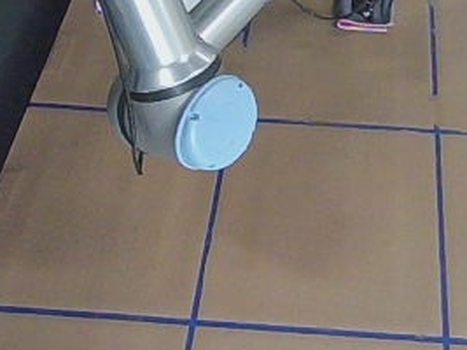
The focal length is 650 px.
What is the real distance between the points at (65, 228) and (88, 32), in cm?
47.0
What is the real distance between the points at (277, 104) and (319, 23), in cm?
23.6
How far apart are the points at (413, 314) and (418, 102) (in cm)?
43.1
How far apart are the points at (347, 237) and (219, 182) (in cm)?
25.2
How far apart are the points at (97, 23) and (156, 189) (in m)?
0.457
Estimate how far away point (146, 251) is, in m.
1.091
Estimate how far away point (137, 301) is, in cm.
104.2
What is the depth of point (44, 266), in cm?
107.4
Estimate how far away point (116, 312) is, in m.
1.031
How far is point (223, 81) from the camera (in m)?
0.745
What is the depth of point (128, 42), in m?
0.720
